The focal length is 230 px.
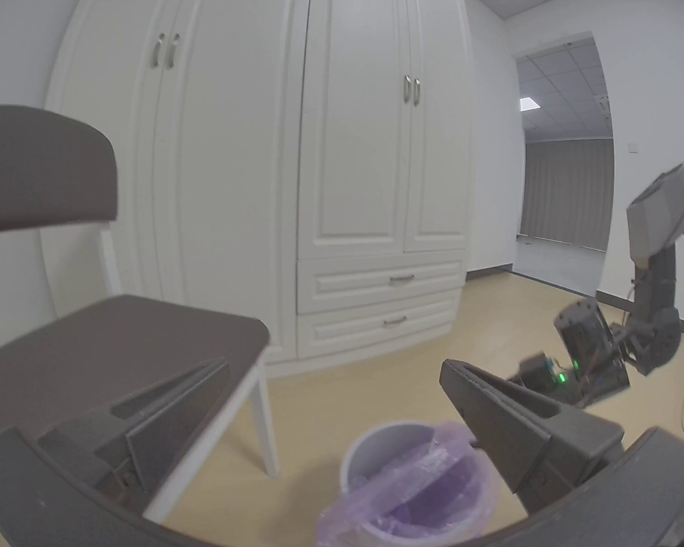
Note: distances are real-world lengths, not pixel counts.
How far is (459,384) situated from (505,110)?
8.851 feet

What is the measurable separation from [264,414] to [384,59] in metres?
1.049

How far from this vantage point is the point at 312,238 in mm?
693

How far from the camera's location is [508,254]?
2.174m

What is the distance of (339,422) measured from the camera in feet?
2.109

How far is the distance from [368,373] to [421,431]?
48.4 centimetres

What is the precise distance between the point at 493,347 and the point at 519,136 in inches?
87.55

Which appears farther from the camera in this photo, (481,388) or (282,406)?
(282,406)

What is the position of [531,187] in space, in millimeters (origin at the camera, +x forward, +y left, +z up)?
(5041, -5213, 2209)

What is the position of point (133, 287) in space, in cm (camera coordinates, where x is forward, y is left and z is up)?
(51.6, 58.2, -5.3)

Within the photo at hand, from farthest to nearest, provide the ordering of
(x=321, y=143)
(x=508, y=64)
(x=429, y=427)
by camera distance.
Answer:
1. (x=508, y=64)
2. (x=321, y=143)
3. (x=429, y=427)

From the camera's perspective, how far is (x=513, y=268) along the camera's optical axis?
2.322 meters

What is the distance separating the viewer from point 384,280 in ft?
2.772

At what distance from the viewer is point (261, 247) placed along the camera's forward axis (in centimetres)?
63.7

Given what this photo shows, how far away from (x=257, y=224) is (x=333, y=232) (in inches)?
9.08

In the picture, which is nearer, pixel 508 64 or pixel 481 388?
pixel 481 388

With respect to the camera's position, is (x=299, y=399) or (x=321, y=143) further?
(x=299, y=399)

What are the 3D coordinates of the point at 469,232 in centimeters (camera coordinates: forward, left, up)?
(98.5, -58.7, 17.8)

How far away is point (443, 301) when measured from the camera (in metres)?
1.029

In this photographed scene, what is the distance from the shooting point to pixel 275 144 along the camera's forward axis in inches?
22.23

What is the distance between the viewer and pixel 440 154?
2.616ft

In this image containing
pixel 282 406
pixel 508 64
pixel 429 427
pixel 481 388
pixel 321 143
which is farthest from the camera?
pixel 508 64

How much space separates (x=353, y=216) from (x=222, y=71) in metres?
0.576
